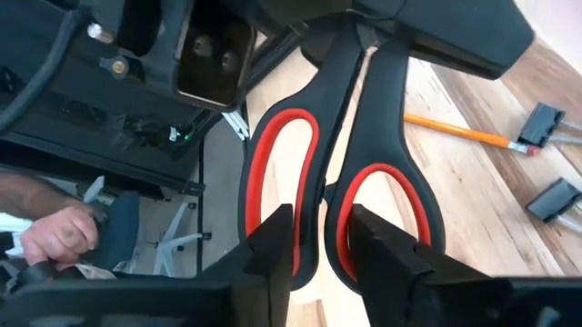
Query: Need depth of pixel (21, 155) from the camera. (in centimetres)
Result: Roughly 184 cm from the viewpoint.
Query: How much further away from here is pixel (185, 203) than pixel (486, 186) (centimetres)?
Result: 219 cm more distance.
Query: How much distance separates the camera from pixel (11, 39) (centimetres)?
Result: About 159 cm from the camera.
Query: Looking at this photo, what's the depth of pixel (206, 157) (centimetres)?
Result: Maybe 260 cm.
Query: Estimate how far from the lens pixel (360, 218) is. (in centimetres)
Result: Somewhere near 9 cm.
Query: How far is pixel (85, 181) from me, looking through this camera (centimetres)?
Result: It's roughly 214 cm from the lens.
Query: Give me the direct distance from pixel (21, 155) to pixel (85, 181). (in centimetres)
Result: Around 40 cm.
